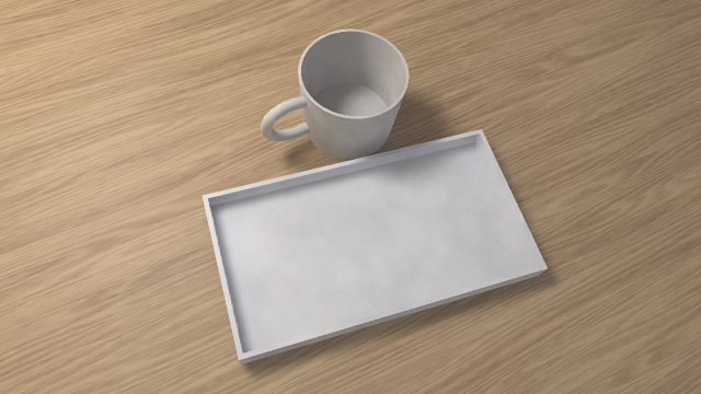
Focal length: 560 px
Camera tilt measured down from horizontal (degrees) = 64
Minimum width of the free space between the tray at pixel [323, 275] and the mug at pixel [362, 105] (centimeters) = 0.9
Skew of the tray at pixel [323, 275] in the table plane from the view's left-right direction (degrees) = 17
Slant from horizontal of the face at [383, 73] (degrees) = 86
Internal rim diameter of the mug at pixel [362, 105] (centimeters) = 8.8
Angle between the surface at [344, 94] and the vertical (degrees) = 90
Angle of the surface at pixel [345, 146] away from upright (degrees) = 4
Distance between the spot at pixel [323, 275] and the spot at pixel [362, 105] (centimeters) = 17.2
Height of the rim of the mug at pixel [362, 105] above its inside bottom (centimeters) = 6.8
